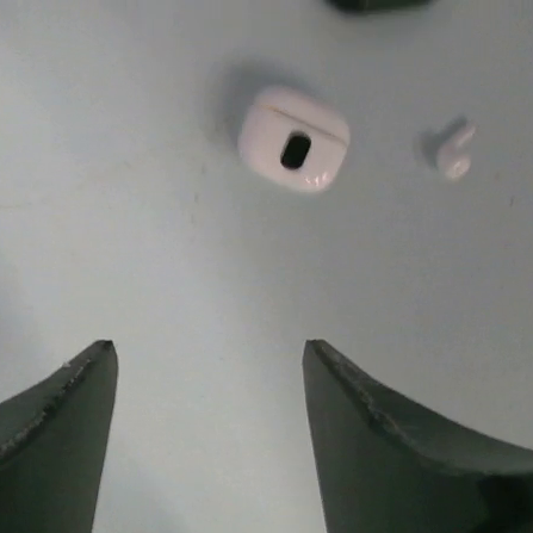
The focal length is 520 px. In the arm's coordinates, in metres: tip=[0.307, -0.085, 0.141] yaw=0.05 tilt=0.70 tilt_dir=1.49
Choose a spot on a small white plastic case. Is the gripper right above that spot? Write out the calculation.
Small white plastic case: pixel (296, 134)
Going straight down, the gripper lands at: (186, 279)
Offset right in the picture ≈ 0.054 m
Offset up in the picture ≈ 0.075 m
Picture right, in the arm's axes = (cos(yaw), sin(yaw)) = (cos(0.05), sin(0.05)) = (0.999, 0.050)
Picture up, in the arm's axes = (-sin(yaw), cos(yaw)) = (-0.050, 0.999)
Move = offset right × picture right + offset up × picture up = 0.054 × (0.999, 0.050) + 0.075 × (-0.050, 0.999) = (0.050, 0.078) m
Target = tip + move = (0.307, -0.085) + (0.050, 0.078) = (0.357, -0.007) m
Distance to move = √(0.050² + 0.078²) = 0.093 m
Lined up (within 0.02 m)? 0.093 ≥ 0.02, so no
